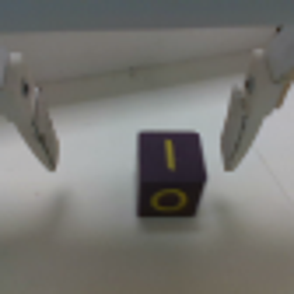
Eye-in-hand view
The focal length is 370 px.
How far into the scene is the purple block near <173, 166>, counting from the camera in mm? About 181 millimeters.
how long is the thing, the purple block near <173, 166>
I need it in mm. 43 millimeters.
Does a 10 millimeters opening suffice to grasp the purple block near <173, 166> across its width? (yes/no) No.
